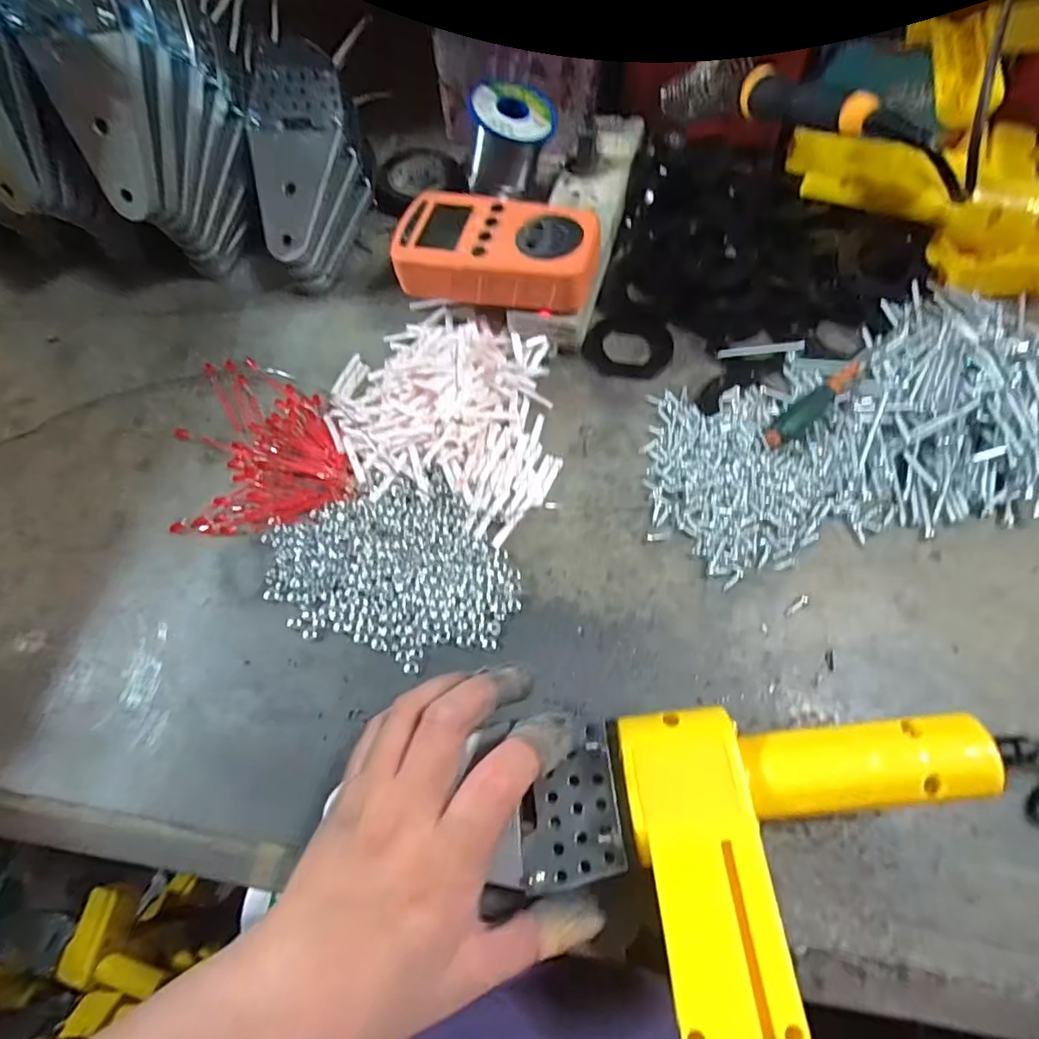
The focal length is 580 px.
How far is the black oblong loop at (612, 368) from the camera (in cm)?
39.5
